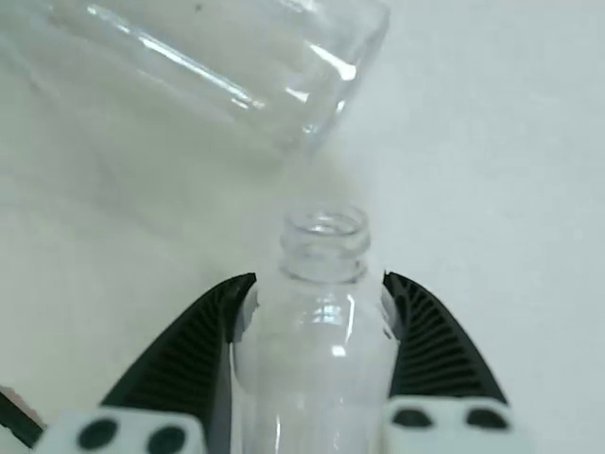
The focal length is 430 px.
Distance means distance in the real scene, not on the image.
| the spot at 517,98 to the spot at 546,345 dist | 0.090 m |
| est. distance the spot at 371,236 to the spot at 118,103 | 0.086 m |
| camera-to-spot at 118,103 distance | 0.124 m |
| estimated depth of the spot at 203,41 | 0.116 m |
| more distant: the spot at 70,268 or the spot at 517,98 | the spot at 70,268 |
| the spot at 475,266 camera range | 0.142 m |
